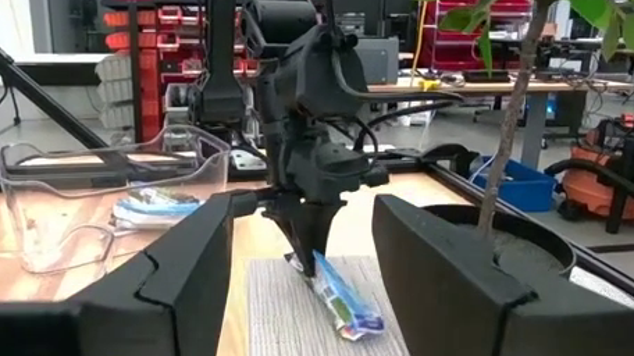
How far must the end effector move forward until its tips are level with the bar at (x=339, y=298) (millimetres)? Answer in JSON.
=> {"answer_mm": 230}
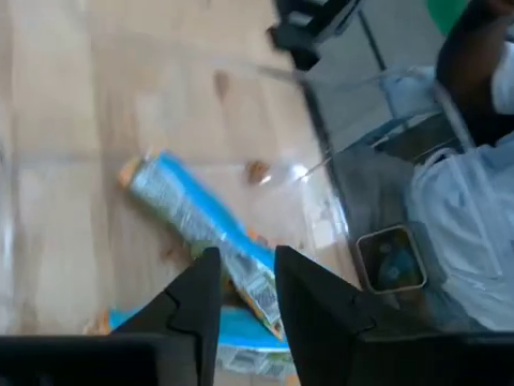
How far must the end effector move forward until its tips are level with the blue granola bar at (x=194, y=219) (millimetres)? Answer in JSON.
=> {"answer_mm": 76}
